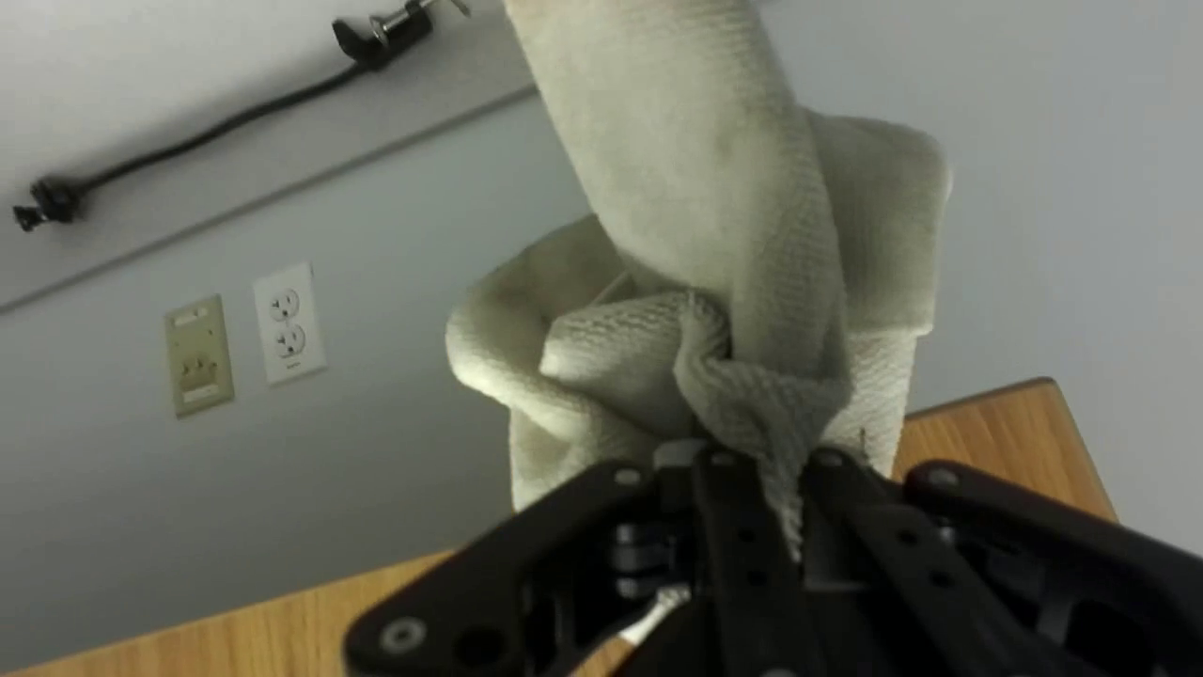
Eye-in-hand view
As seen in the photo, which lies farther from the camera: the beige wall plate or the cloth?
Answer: the beige wall plate
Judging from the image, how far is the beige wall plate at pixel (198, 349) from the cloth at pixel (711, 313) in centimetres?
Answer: 75.0 cm
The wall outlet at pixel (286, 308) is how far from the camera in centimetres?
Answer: 72.5 cm
